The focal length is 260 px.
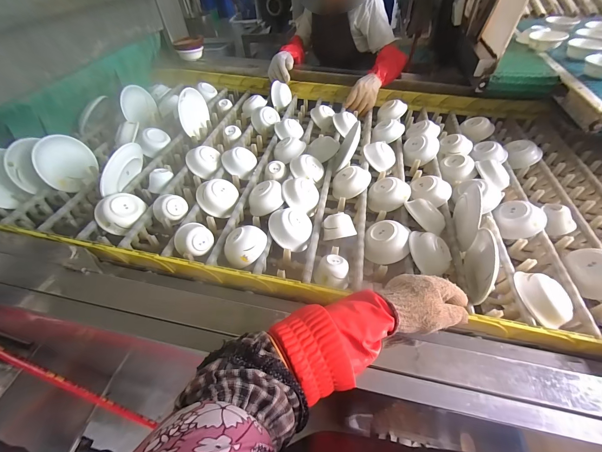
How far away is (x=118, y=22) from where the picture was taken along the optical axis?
2.832ft

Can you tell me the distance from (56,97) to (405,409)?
1.66m

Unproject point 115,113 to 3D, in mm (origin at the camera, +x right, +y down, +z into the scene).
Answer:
(-682, -412, 953)

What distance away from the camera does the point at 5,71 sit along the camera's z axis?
2.046 ft

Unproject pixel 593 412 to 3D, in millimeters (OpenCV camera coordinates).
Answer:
(371, 236, 329)

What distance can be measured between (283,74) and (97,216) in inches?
31.32

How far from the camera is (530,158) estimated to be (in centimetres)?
76.7

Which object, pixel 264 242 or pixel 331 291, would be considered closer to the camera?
pixel 331 291

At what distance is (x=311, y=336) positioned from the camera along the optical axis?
0.31 m

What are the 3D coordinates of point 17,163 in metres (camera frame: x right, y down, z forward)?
(-0.736, -0.161, 0.673)

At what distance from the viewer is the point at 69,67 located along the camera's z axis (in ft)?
2.47

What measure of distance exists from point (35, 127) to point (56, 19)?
11.33 inches

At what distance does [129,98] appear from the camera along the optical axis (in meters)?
0.87

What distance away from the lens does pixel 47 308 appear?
758 millimetres

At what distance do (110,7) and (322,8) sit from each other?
0.78 m

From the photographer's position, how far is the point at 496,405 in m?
0.34

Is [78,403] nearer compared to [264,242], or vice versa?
[264,242]

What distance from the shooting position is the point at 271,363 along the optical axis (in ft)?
0.87

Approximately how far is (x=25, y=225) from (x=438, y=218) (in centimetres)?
100.7

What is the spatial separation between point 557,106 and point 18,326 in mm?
1741

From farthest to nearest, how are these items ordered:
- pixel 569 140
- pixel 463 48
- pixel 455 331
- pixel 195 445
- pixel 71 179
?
pixel 463 48 → pixel 569 140 → pixel 71 179 → pixel 455 331 → pixel 195 445

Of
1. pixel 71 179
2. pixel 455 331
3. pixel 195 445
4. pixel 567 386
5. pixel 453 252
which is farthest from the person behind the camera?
pixel 71 179

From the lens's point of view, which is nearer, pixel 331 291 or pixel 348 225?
pixel 331 291
